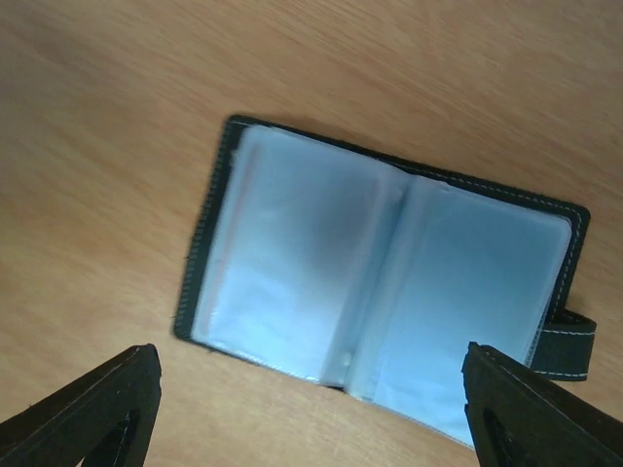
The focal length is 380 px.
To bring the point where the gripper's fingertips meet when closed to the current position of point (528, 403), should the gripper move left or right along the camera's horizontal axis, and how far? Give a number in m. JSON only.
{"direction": "right", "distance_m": 0.038}

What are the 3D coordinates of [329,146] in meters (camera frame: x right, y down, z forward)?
(0.008, -0.034, 0.154)

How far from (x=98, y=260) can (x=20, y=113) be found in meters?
0.08

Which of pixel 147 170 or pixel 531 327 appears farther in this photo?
pixel 147 170

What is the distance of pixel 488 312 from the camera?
14.8 centimetres

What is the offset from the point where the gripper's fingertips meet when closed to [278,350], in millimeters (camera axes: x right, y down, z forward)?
(-13, 16, 64)

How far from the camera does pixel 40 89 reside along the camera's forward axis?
0.18 meters

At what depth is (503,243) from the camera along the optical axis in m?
0.15

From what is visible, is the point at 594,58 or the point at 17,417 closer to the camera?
the point at 17,417

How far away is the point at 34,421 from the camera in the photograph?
0.06 meters

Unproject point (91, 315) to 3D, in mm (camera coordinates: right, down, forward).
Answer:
(-105, 41, 182)

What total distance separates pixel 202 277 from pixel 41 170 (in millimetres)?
96

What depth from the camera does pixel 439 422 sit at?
0.15m

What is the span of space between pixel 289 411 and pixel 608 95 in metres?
0.19

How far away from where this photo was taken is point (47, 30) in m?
0.18

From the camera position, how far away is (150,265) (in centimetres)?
17.8

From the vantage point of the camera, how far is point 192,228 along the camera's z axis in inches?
6.86

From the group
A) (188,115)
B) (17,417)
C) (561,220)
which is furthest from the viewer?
(188,115)

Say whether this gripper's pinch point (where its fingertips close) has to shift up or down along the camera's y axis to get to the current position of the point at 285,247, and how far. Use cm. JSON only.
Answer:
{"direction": "up", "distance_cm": 2.7}

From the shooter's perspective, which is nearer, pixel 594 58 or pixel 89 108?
pixel 594 58

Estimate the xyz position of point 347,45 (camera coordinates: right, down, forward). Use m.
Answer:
(0.016, -0.079, 0.162)

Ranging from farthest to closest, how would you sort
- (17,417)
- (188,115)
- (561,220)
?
(188,115) > (561,220) > (17,417)

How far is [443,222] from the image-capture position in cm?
15.0

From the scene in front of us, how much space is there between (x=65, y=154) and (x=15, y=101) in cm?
3.6

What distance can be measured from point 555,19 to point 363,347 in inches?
6.06

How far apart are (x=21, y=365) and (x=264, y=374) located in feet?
0.40

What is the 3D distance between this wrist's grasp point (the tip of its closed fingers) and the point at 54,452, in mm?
54
